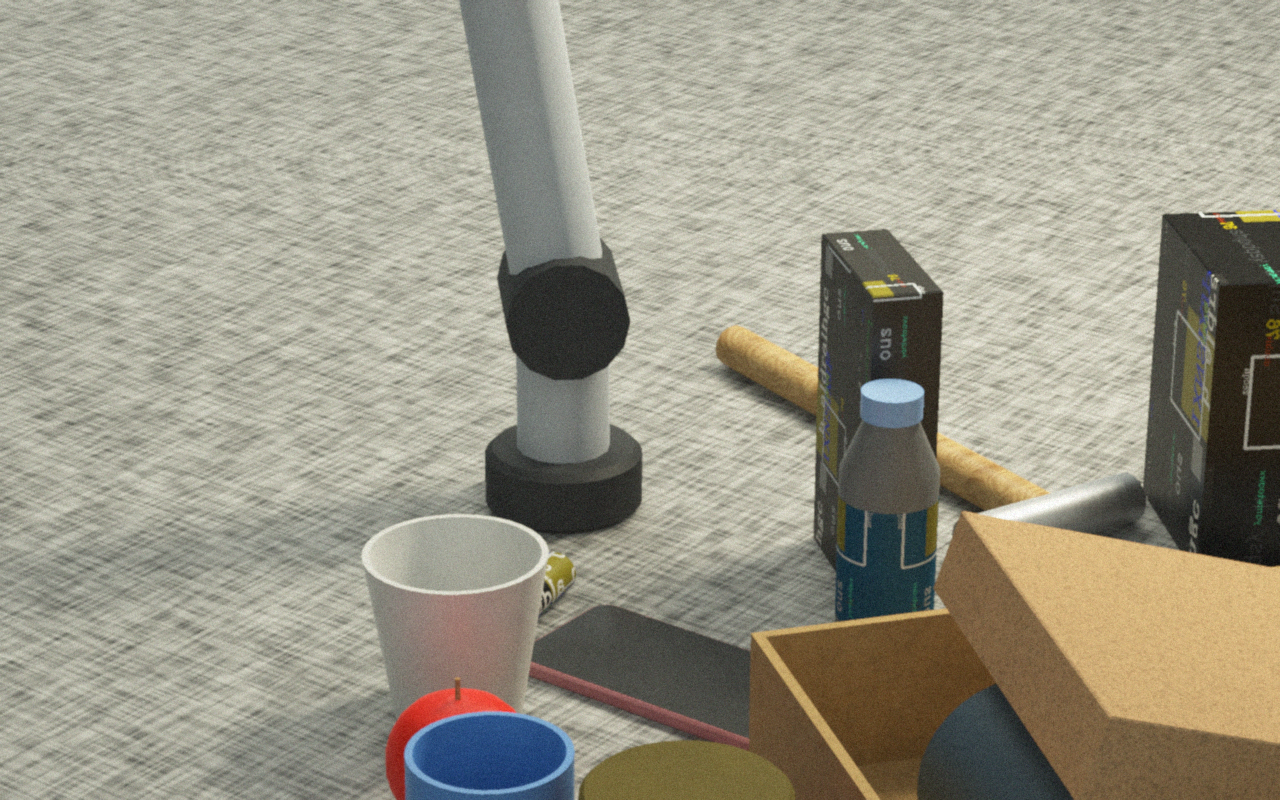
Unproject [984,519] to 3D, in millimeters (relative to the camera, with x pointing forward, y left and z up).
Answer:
(1343, -148, -51)

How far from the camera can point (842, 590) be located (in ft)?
5.01

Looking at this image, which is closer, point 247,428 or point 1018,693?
point 1018,693

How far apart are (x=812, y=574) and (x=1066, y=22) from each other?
108.4 cm

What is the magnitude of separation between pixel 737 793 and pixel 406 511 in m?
0.55

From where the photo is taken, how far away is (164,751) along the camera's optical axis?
1.44m

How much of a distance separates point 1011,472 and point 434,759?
1.753 ft

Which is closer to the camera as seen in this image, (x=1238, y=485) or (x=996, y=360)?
(x=1238, y=485)

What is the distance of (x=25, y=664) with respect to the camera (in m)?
1.52

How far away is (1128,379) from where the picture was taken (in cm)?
186.6

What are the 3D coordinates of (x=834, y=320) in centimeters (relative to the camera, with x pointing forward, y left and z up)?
(158.1, -9.8, 4.0)

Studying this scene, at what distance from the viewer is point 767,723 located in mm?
1379

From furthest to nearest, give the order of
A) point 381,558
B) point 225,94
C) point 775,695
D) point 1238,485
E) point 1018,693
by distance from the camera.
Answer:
point 225,94 → point 1238,485 → point 381,558 → point 775,695 → point 1018,693

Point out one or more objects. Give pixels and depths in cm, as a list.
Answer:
- phone [651, 671]: 149.9 cm
- bottle [887, 508]: 149.6 cm

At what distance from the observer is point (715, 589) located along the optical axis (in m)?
1.60

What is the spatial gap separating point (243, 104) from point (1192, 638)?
124.7 cm

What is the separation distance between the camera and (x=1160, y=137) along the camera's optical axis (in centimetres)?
230.2

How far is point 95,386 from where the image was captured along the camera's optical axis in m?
1.85
